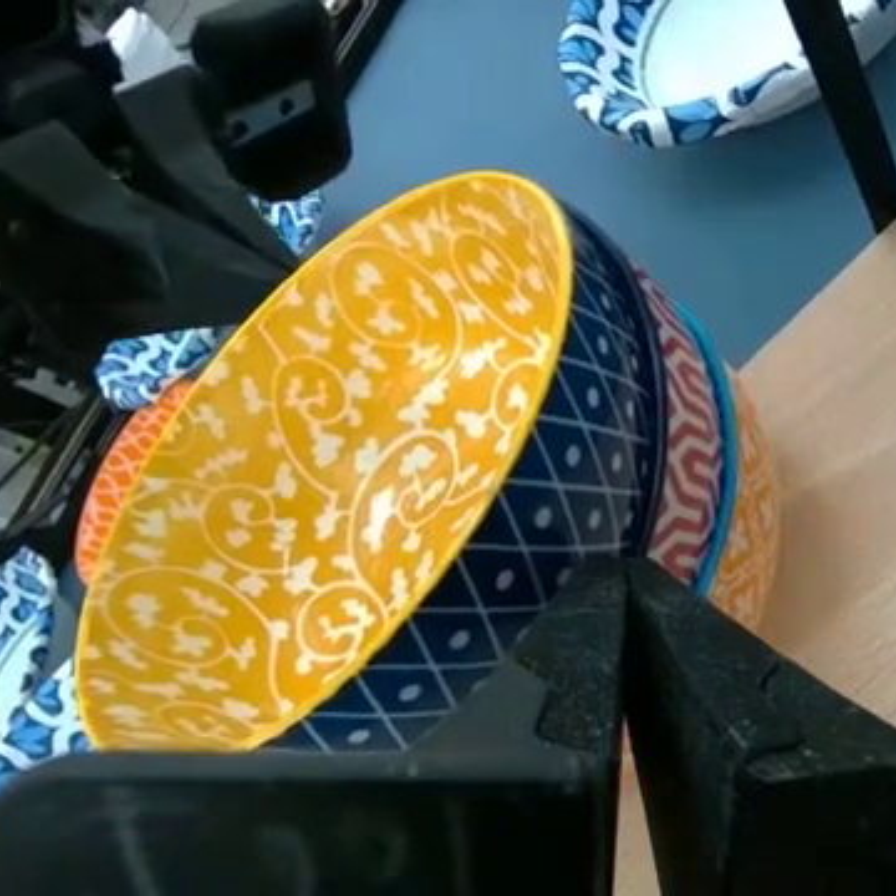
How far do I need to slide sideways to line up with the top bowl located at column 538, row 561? 0.012 m left
